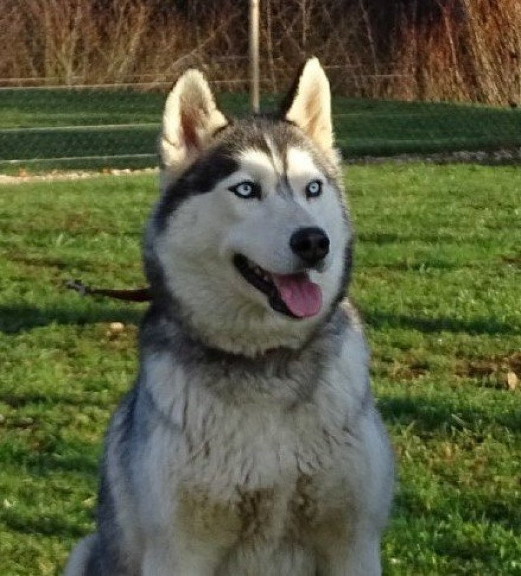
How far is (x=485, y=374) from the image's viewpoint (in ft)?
21.4

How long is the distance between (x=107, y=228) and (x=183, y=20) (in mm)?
13174

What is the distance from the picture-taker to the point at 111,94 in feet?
71.5

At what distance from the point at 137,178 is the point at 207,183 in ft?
34.5

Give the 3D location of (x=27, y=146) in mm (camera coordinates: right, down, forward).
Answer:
(-3215, -1947, 17344)

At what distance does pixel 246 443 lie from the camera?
3.61 m

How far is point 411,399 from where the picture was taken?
603cm

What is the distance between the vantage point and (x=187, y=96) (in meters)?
3.90

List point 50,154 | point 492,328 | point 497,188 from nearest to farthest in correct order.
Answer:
1. point 492,328
2. point 497,188
3. point 50,154

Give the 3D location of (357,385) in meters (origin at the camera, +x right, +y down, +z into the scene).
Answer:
(0.29, 0.29, 3.77)

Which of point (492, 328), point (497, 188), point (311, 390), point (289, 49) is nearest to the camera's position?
point (311, 390)

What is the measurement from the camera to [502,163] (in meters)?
15.7

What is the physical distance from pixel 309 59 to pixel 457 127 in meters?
15.8

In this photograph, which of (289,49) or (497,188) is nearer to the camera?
(497,188)

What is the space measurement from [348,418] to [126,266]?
568 cm

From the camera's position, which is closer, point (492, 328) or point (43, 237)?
point (492, 328)

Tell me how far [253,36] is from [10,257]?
16.9 ft

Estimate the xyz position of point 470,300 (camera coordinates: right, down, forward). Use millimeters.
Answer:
(1332, 76, 7965)

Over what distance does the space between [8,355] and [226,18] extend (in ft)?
56.3

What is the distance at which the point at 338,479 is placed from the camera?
3572mm

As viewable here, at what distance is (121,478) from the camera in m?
3.83

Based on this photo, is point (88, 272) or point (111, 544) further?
point (88, 272)

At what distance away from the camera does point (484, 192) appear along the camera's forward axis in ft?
41.9
